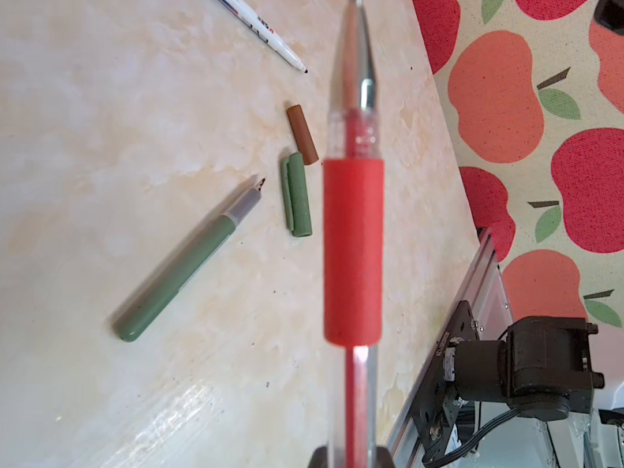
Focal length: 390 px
**Give me the depth of the red pen at (352, 252). Answer in millimeters. Leave out the unit.**
64

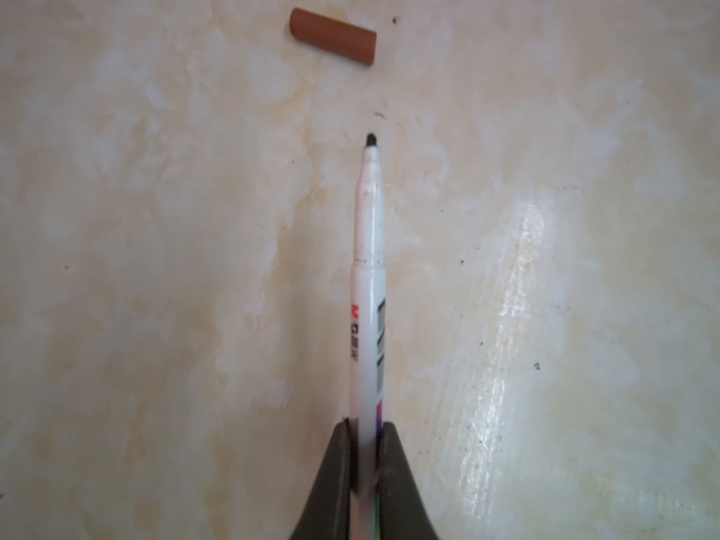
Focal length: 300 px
**Give me the depth of pixel (396, 132). Answer in millimeters. Leave out the unit.**
143

